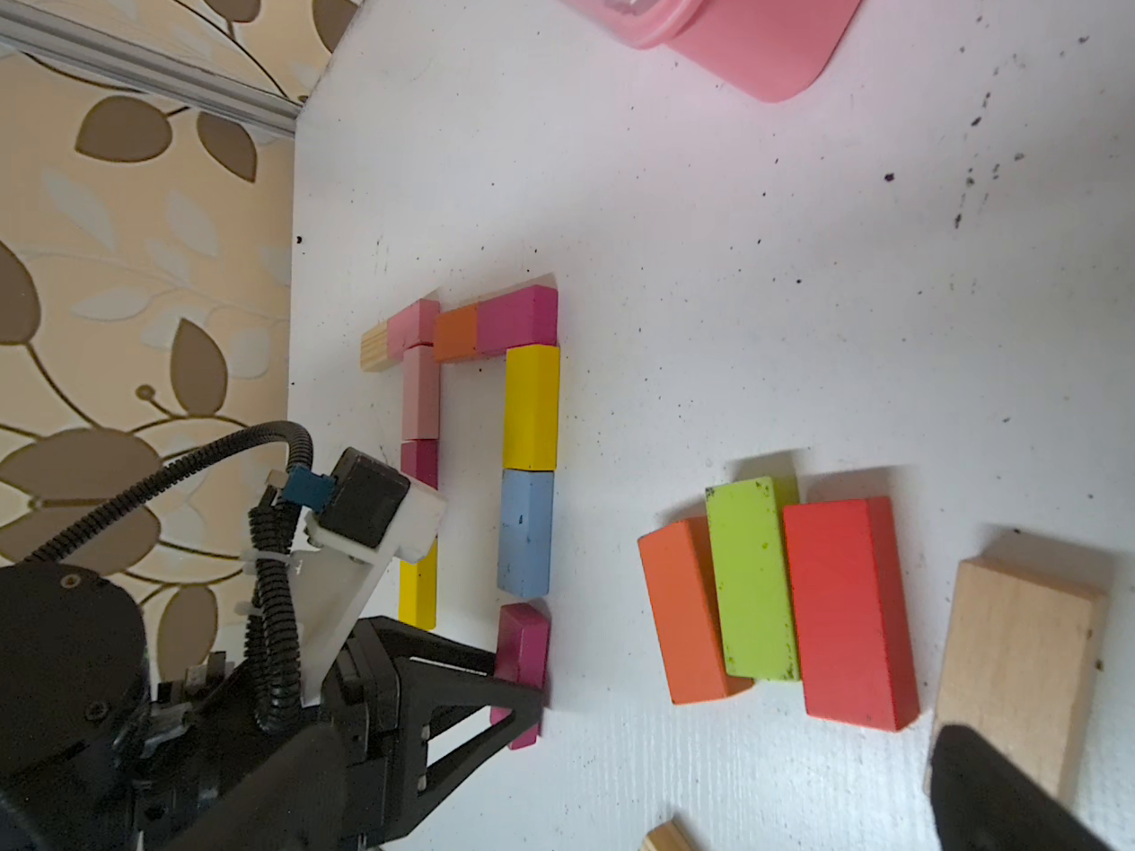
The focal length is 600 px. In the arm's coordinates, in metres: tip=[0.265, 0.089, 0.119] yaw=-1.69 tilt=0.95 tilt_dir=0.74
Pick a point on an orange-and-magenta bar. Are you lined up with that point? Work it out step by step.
Orange-and-magenta bar: pixel (497, 326)
Where the gripper would land if lowered straight down: (919, 642)
Error right in the picture ≈ -0.211 m
Error up in the picture ≈ 0.120 m
Picture right, in the arm's axes = (cos(yaw), sin(yaw)) = (cos(-1.69), sin(-1.69)) = (-0.119, -0.993)
Picture up, in the arm's axes = (-sin(yaw), cos(yaw)) = (0.993, -0.119)
Move = error right × picture right + error up × picture up = -0.211 × (-0.119, -0.993) + 0.120 × (0.993, -0.119) = (0.144, 0.195) m
New position = tip + move = (0.265, 0.089) + (0.144, 0.195) = (0.409, 0.284) m
Distance to move = √(0.144² + 0.195²) = 0.242 m
Lined up (within 0.02 m)? 0.242 ≥ 0.02, so no
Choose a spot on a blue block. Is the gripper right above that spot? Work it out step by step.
Blue block: pixel (524, 531)
Where the gripper would land if lowered straight down: (919, 642)
Error right in the picture ≈ -0.187 m
Error up in the picture ≈ 0.019 m
Picture right, in the arm's axes = (cos(yaw), sin(yaw)) = (cos(-1.69), sin(-1.69)) = (-0.119, -0.993)
Picture up, in the arm's axes = (-sin(yaw), cos(yaw)) = (0.993, -0.119)
Move = error right × picture right + error up × picture up = -0.187 × (-0.119, -0.993) + 0.019 × (0.993, -0.119) = (0.041, 0.183) m
New position = tip + move = (0.265, 0.089) + (0.041, 0.183) = (0.306, 0.272) m
Distance to move = √(0.041² + 0.183²) = 0.188 m
Lined up (within 0.02 m)? 0.188 ≥ 0.02, so no
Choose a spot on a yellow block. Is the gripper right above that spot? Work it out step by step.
Yellow block: pixel (532, 409)
Where the gripper would land if lowered straight down: (919, 642)
Error right in the picture ≈ -0.180 m
Error up in the picture ≈ 0.075 m
Picture right, in the arm's axes = (cos(yaw), sin(yaw)) = (cos(-1.69), sin(-1.69)) = (-0.119, -0.993)
Picture up, in the arm's axes = (-sin(yaw), cos(yaw)) = (0.993, -0.119)
Move = error right × picture right + error up × picture up = -0.180 × (-0.119, -0.993) + 0.075 × (0.993, -0.119) = (0.096, 0.170) m
New position = tip + move = (0.265, 0.089) + (0.096, 0.170) = (0.361, 0.259) m
Distance to move = √(0.096² + 0.170²) = 0.195 m
Lined up (within 0.02 m)? 0.195 ≥ 0.02, so no
